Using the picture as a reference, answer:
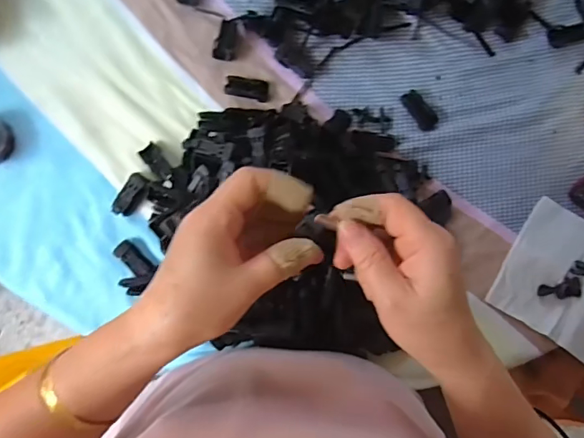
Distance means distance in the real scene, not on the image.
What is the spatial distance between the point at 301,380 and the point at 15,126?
1.350 feet

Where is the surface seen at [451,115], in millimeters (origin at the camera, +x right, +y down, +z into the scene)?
(183, -117, 531)

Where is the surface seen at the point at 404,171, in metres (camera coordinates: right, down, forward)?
(0.121, -0.050, 0.499)

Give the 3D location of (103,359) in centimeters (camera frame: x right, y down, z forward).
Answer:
(-10.3, 7.8, 26.8)

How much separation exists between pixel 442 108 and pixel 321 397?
1.182ft

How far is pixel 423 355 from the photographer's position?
262 millimetres

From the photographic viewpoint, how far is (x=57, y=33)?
539 millimetres

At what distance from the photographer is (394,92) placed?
1.748 feet

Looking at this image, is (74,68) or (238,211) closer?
(238,211)

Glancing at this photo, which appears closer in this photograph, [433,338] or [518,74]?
[433,338]

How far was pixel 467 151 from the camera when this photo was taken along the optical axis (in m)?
0.528

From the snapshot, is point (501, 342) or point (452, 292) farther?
point (501, 342)

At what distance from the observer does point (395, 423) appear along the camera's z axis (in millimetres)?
299

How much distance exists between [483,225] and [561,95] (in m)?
0.184

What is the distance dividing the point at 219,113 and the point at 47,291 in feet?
0.853

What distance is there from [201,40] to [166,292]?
369mm

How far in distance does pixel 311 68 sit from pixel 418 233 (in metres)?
0.331

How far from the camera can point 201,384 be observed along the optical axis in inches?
12.42

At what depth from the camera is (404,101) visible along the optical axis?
1.731 ft

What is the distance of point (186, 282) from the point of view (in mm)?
254

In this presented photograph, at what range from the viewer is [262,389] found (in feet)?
1.001
